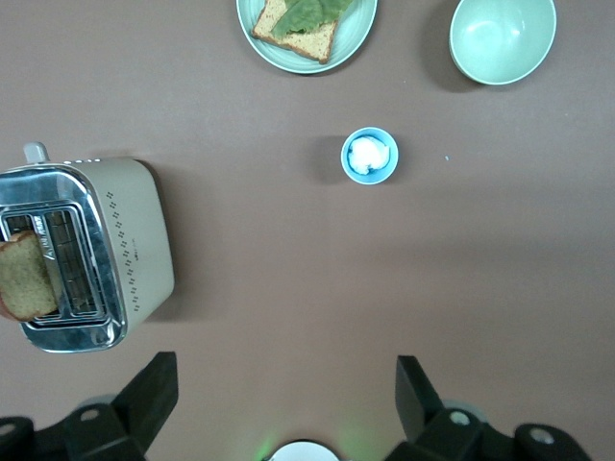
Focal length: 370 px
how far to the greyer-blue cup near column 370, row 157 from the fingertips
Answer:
Distance is 42.8 centimetres.
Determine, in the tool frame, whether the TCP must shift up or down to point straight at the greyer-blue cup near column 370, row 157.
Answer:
Shift up.
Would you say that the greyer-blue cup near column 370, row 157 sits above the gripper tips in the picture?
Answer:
Yes.
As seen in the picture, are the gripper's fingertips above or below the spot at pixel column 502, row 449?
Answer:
The gripper's fingertips appear above the spot at pixel column 502, row 449 in the picture.
